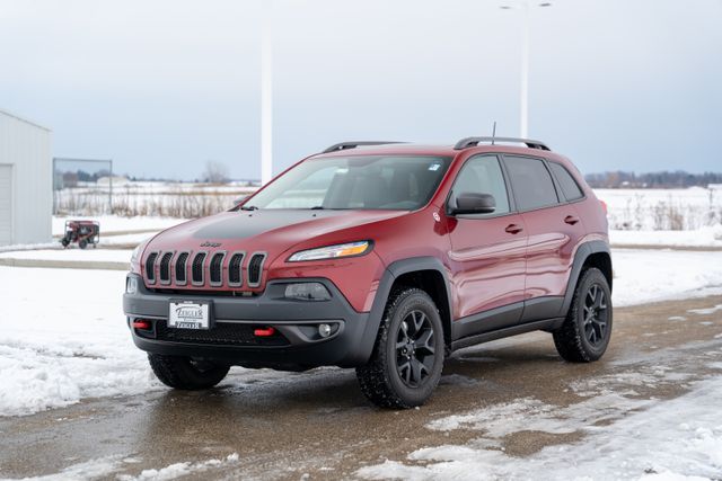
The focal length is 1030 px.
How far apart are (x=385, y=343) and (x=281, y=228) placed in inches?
39.8

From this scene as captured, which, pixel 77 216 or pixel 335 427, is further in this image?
pixel 77 216

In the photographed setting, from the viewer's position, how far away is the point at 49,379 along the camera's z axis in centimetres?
752

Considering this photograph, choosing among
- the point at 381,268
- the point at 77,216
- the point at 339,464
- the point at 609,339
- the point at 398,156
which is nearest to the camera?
the point at 339,464

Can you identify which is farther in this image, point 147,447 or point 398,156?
point 398,156

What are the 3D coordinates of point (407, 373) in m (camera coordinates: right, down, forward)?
(0.31, 0.89, 6.93)

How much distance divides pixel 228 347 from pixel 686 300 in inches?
387

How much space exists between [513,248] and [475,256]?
0.59m

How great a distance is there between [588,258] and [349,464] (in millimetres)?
4458

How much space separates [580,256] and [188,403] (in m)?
3.66

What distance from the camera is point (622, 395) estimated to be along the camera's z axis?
24.6 ft

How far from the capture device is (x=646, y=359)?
9.20 meters

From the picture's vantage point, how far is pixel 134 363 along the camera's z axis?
348 inches

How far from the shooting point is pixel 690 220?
3691 cm

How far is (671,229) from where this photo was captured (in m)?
35.8

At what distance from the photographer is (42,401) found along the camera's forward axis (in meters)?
7.16

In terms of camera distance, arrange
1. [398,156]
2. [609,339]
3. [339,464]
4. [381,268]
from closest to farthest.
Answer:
[339,464] → [381,268] → [398,156] → [609,339]

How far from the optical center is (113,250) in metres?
23.2

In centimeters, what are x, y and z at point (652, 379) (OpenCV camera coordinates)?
(231, 110, 818)

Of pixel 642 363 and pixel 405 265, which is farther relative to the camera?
pixel 642 363

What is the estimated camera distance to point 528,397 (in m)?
7.52

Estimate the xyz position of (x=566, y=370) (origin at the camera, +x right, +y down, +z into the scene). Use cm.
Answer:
(175, 110, 879)

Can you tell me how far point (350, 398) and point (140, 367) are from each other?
6.95ft
